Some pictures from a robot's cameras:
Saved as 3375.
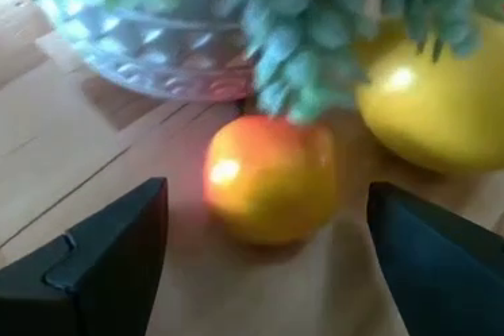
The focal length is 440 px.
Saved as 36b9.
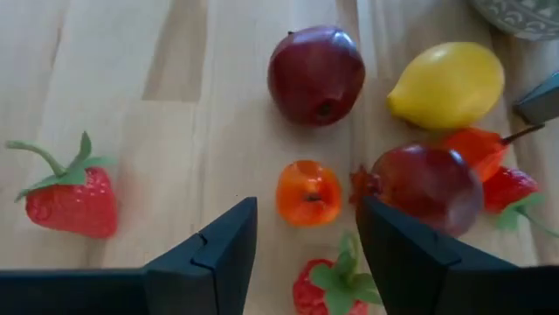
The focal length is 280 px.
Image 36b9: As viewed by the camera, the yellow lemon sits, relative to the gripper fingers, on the right.
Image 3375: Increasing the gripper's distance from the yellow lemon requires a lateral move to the left.
